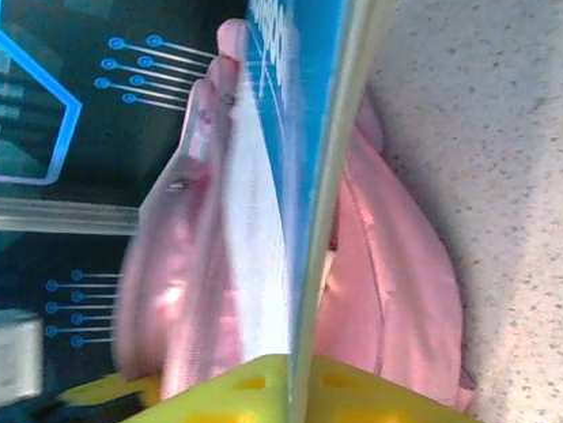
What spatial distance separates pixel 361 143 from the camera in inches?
13.32

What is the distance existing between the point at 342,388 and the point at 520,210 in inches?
9.06

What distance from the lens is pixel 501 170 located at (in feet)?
0.946

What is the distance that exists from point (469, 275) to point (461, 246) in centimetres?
1.7

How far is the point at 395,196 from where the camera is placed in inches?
11.82

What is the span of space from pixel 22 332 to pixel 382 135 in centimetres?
25.4

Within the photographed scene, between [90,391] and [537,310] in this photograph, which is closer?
[537,310]

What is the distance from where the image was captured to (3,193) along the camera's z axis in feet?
2.803

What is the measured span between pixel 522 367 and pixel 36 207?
815 mm

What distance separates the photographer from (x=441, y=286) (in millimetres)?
285

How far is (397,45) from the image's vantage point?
0.367 metres

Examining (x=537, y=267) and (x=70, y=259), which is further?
(x=70, y=259)

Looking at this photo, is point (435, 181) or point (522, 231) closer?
point (522, 231)

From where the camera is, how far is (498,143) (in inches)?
11.42

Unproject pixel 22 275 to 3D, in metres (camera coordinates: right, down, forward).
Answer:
(-0.411, 0.101, 0.852)

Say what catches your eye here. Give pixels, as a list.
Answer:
- book (298, 127)

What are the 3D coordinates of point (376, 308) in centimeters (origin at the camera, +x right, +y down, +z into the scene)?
(5.0, 5.1, 28.5)

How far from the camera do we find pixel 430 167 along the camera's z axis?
334 millimetres
